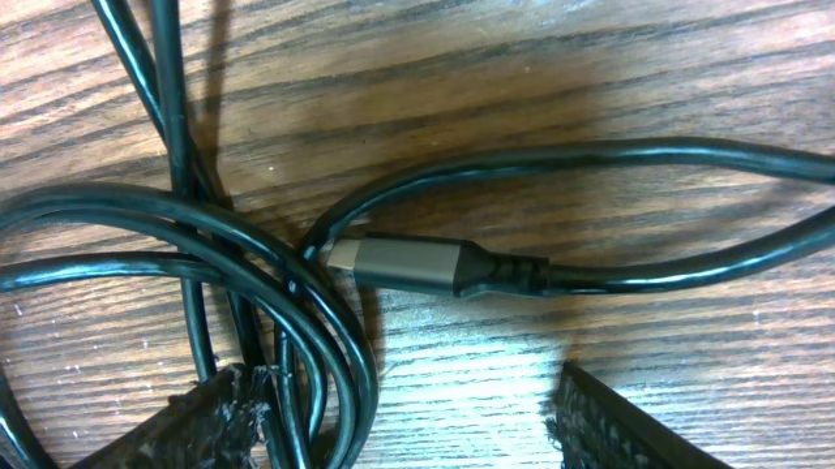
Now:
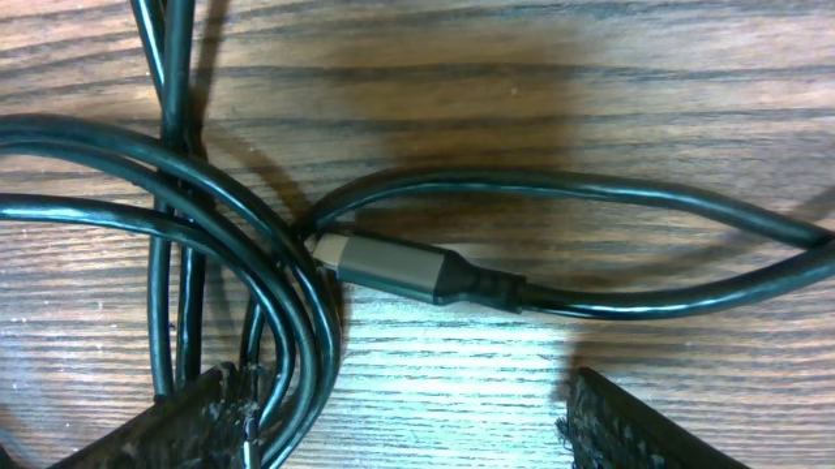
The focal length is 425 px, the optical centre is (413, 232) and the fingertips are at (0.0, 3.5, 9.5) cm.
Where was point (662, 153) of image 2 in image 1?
[695, 109]
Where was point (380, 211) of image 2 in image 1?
[399, 212]
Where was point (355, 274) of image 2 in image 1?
[372, 277]
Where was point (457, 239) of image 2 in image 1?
[488, 231]
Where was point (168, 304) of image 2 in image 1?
[209, 335]
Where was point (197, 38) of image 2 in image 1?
[205, 67]
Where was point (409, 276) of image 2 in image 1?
[426, 272]
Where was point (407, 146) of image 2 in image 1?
[426, 142]
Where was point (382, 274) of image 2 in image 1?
[399, 273]
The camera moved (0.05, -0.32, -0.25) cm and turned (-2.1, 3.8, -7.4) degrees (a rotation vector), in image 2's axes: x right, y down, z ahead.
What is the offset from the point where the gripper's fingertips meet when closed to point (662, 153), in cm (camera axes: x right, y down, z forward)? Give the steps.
In image 1: (695, 109)
Lens distortion: small
Without the rotation = (695, 109) rotated by (2.1, -3.8, 7.4) degrees = (672, 132)
Disparity in y = 132 - 153 = -21 px
Pixels from centre = 132 - 232 = -100 px
Depth = (focal length × move down - pixels from centre × move ahead) / disparity = (425 × (-0.32) - (-100) × (-0.25)) / (-21) = (-136 - 25) / (-21) = -161 / (-21) = 7.7 cm
Right of the camera = (x - centre x) × depth / focal length = (662 - 413) × 7.7 / 425 = 4.5 cm
Down from the camera = (y - centre y) × depth / focal length = (153 - 232) × 7.7 / 425 = -1.4 cm
Offset = (right, down, depth) - fingertips = (4.5, -1.4, 7.7) - (0.0, 3.5, 9.5) = (4.5, -4.9, -1.8) cm
Between the fingers? no
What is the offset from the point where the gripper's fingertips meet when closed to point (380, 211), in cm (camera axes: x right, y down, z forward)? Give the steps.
In image 1: (399, 212)
Lens distortion: small
Without the rotation = (399, 212) rotated by (2.1, -3.8, 7.4) degrees = (374, 193)
Disparity in y = 193 - 211 = -18 px
Pixels from centre = 193 - 232 = -39 px
Depth = (focal length × move down - pixels from centre × move ahead) / disparity = (425 × (-0.32) - (-39) × (-0.25)) / (-18) = (-136 - 9.75) / (-18) = -145.75 / (-18) = 8.1 cm
Right of the camera = (x - centre x) × depth / focal length = (380 - 413) × 8.1 / 425 = -0.6 cm
Down from the camera = (y - centre y) × depth / focal length = (211 - 232) × 8.1 / 425 = -0.4 cm
Offset = (right, down, depth) - fingertips = (-0.6, -0.4, 8.1) - (0.0, 3.5, 9.5) = (-0.6, -3.9, -1.4) cm
Between the fingers? no
